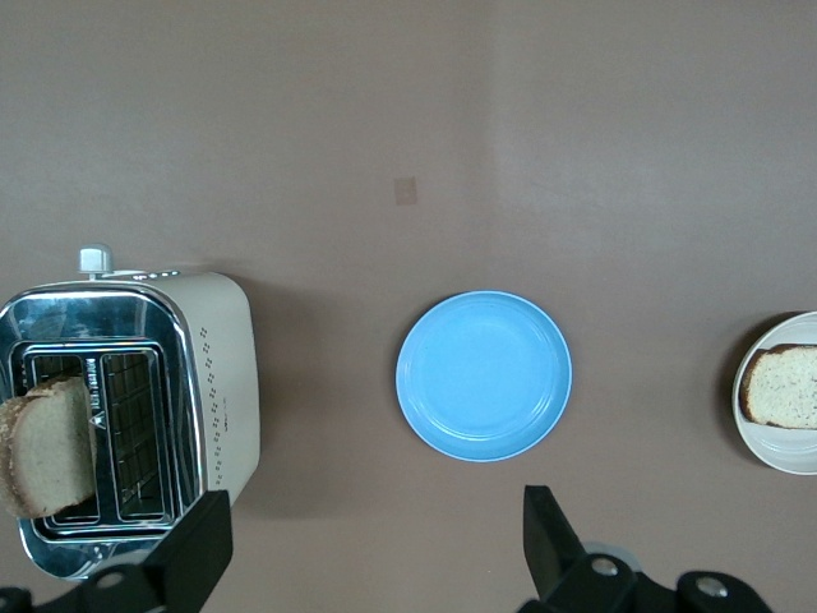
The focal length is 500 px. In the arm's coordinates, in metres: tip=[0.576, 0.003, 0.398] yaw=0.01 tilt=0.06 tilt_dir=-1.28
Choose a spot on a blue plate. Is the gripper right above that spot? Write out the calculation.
Blue plate: at (483, 363)
Going straight down, the gripper lands at: (397, 313)
Error right in the image ≈ 0.097 m
Error up in the image ≈ -0.060 m
Image right, in the arm's axes = (cos(yaw), sin(yaw)) = (cos(0.01), sin(0.01)) = (1.000, 0.010)
Image up, in the arm's axes = (-sin(yaw), cos(yaw)) = (-0.010, 1.000)
Move = error right × image right + error up × image up = 0.097 × (1.000, 0.010) + (-0.060) × (-0.010, 1.000) = (0.098, -0.059) m
Target = tip + move = (0.576, 0.003) + (0.098, -0.059) = (0.674, -0.056) m
Length of the move = √(0.098² + (-0.059)²) = 0.114 m
Lined up (within 0.02 m)? 0.114 ≥ 0.02, so no
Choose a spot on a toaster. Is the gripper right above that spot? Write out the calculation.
Toaster: at (160, 345)
Going straight down, the gripper lands at: (397, 313)
Error right in the image ≈ -0.181 m
Error up in the image ≈ 0.008 m (as if seen from straight overhead; perspective puts the point's pixel below the landing spot)
Image right, in the arm's axes = (cos(yaw), sin(yaw)) = (cos(0.01), sin(0.01)) = (1.000, 0.010)
Image up, in the arm's axes = (-sin(yaw), cos(yaw)) = (-0.010, 1.000)
Move = error right × image right + error up × image up = -0.181 × (1.000, 0.010) + 0.008 × (-0.010, 1.000) = (-0.181, 0.006) m
Target = tip + move = (0.576, 0.003) + (-0.181, 0.006) = (0.395, 0.009) m
Length of the move = √((-0.181)² + 0.006²) = 0.181 m
Lined up (within 0.02 m)? 0.181 ≥ 0.02, so no
